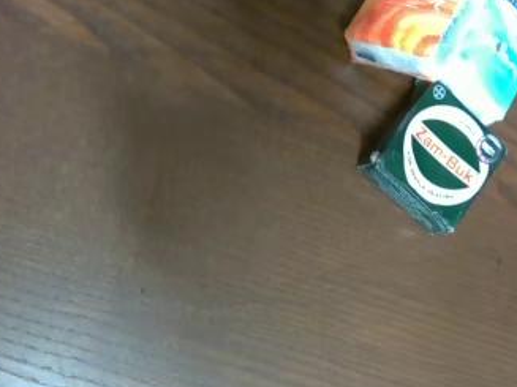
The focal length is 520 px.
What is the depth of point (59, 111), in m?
0.254
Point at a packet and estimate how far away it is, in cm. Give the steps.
Pixel: (432, 166)
Opposite edges: (400, 206), (473, 119)
Size in the image = sqrt((473 - 400)^2 + (206 - 119)^2) = 114 px
Physical size: about 6.4 cm
Depth = focal length * physical size / size in the image = 520 * 6.4 / 114 = 29.2 cm
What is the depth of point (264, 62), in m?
0.283
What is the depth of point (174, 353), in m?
0.270
